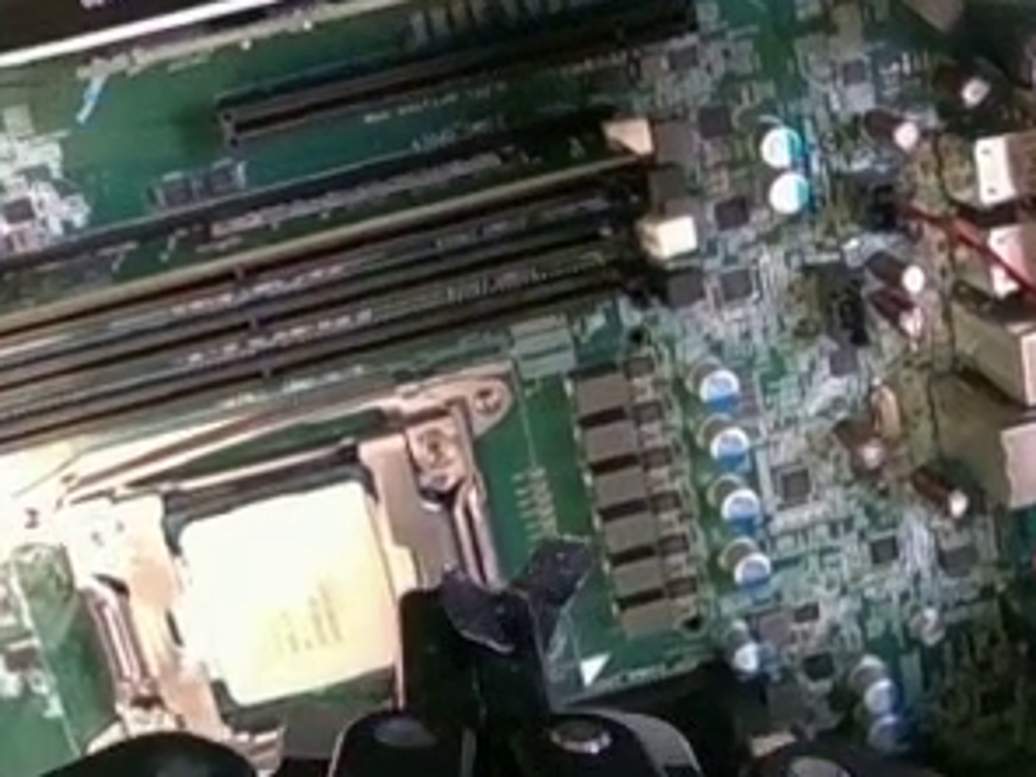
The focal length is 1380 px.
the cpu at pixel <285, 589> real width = 1.8 inches
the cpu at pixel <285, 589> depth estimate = 10.7 inches
